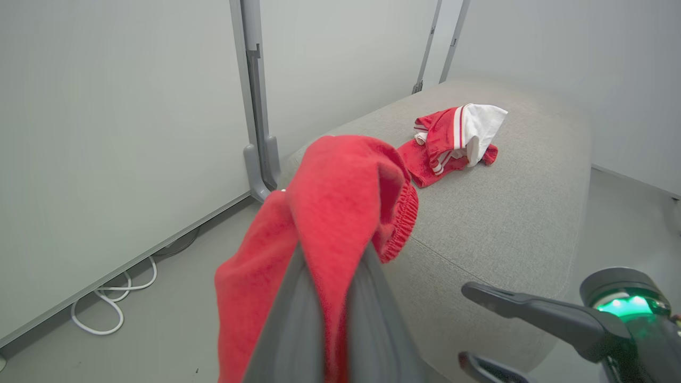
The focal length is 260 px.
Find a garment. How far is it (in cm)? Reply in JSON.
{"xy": [455, 132], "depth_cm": 42.9}
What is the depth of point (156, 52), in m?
0.48
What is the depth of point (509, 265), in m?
0.35
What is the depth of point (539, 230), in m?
0.40
